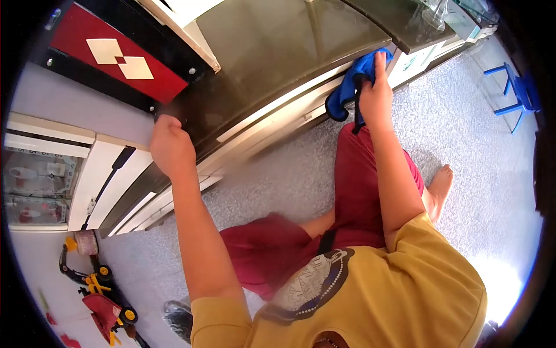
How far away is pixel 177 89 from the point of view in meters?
0.302

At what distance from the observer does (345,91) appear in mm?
306

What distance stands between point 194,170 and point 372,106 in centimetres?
33.6

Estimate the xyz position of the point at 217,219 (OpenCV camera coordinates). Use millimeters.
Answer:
(-233, 190, 675)

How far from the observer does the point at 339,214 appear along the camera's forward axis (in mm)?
486

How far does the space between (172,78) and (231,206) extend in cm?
50.5

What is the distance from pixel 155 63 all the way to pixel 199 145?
0.614ft

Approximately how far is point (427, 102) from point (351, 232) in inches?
26.18

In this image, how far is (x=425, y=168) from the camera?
0.514 metres

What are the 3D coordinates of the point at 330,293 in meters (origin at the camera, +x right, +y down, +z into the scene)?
(0.077, 0.167, 0.196)

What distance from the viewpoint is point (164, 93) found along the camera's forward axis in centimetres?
28.9

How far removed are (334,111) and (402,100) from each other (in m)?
0.458

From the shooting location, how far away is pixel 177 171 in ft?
0.897

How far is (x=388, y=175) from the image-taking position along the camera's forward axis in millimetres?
280

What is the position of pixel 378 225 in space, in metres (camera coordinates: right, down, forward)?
(0.271, 0.138, 0.395)

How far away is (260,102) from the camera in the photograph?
288 mm

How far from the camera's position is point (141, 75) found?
22.0 centimetres
